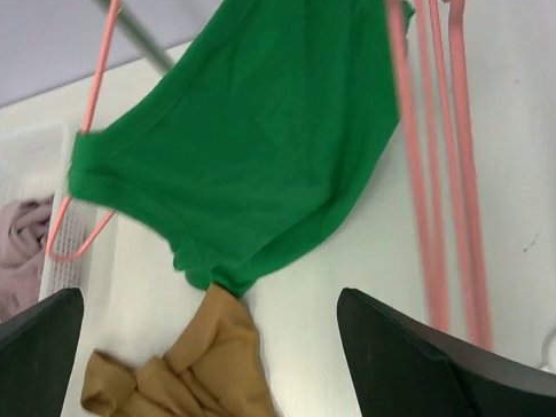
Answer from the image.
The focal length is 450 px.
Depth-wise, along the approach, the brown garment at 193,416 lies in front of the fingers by 11 cm.
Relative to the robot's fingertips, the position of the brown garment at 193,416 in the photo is lower.
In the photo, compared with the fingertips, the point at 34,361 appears lower.
